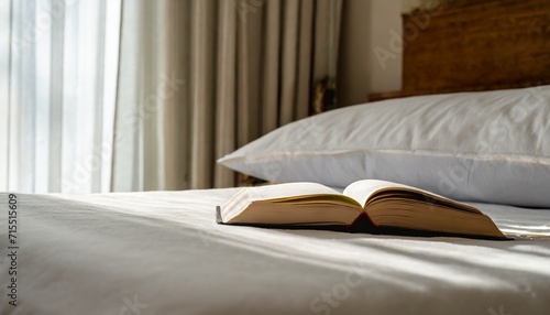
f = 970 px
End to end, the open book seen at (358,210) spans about 27.5 centimeters.
